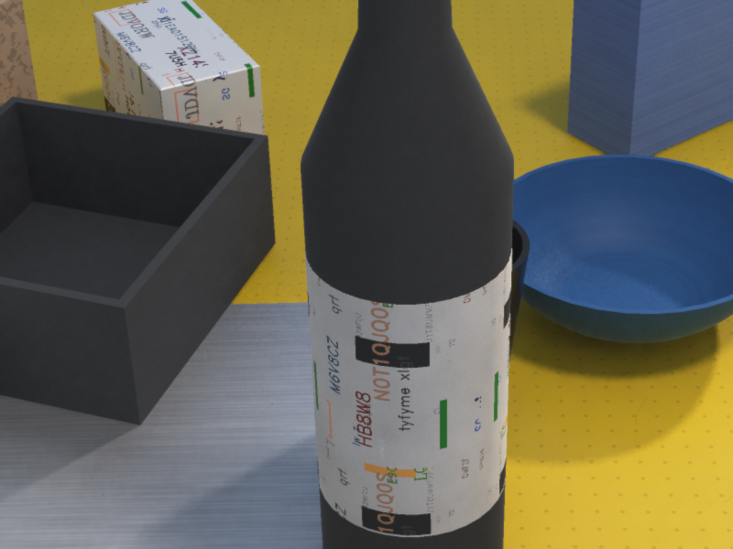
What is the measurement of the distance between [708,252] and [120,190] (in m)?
0.32

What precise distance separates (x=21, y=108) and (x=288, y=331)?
205mm

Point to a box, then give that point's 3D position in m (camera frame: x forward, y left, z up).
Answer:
[177, 67], at (0.894, 0.107, 0.117)

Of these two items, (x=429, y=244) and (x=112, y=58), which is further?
(x=112, y=58)

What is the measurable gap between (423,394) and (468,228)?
7.0cm

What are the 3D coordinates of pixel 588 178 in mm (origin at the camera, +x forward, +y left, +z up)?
(852, -119, 51)

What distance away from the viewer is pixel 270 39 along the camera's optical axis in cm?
108.6

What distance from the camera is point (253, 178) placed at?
81.9 centimetres

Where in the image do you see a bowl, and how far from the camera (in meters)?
[628, 246], 0.847 meters

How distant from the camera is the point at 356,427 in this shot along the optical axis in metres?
0.59

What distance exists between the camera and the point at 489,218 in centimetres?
54.7

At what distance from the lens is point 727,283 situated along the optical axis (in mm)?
806

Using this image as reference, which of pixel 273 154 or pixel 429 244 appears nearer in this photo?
pixel 429 244

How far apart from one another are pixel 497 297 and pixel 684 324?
0.652 ft

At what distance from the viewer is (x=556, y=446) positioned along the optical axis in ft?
2.37

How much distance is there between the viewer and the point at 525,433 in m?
0.73

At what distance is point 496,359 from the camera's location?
58.7 centimetres

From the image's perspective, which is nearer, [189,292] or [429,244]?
[429,244]

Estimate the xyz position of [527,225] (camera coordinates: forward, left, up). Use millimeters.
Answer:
(835, -85, 26)
